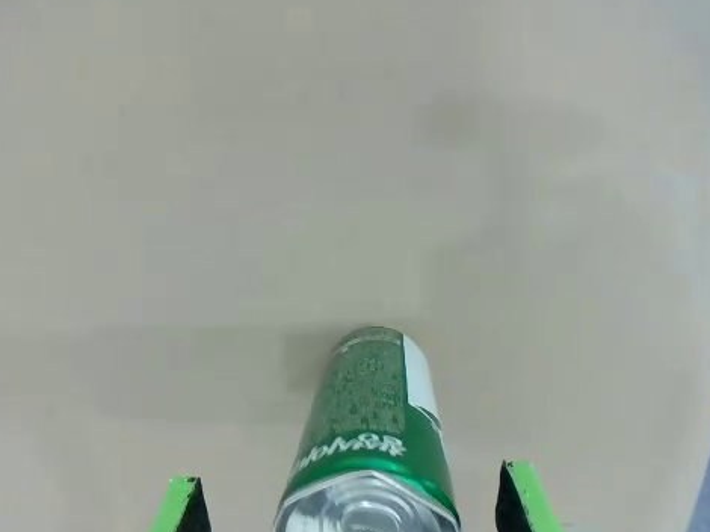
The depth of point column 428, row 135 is 25.2 cm.
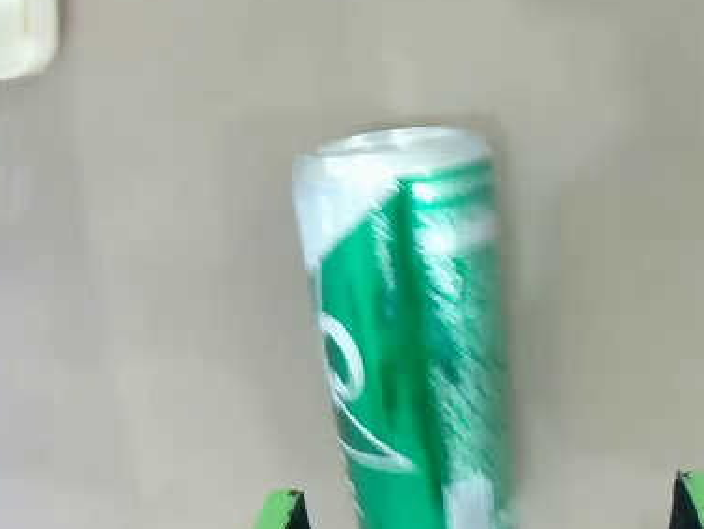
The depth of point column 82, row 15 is 23.0 cm.
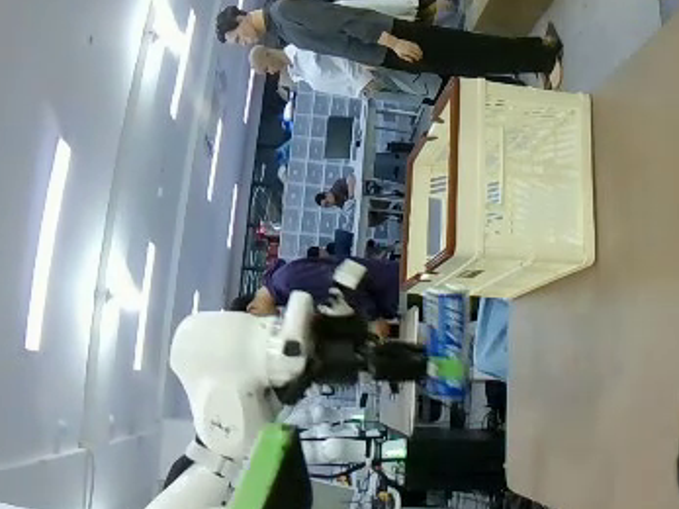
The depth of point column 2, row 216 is 266.7 cm.
